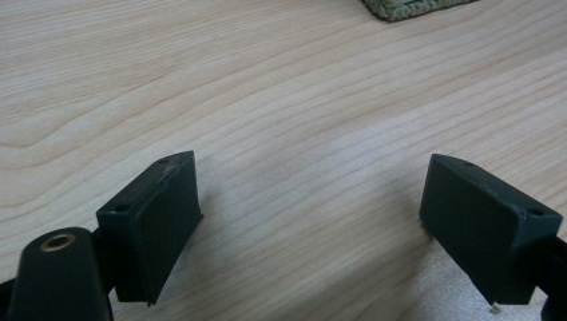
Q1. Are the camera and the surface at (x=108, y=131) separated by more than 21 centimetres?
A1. no

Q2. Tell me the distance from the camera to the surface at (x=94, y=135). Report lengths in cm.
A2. about 11.7 centimetres

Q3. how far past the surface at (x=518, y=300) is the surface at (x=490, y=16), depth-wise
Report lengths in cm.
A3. about 8.5 centimetres

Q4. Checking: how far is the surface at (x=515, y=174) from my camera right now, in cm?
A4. about 10.9 centimetres

